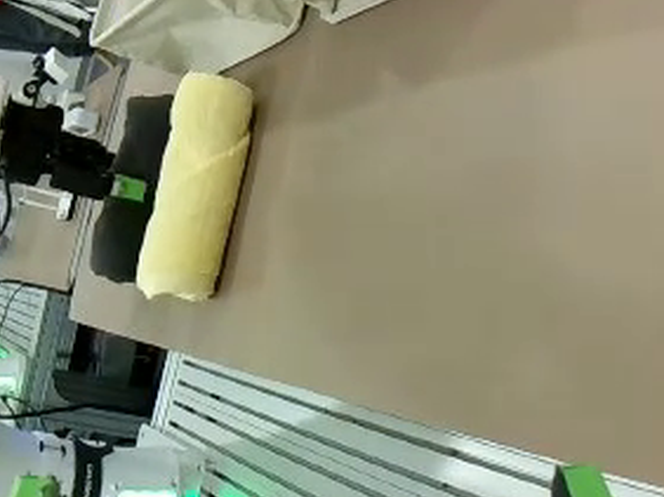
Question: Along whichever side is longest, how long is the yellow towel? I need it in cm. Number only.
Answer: 21.0

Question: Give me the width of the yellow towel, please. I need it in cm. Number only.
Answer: 7.6

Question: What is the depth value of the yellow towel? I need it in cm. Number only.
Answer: 77.7

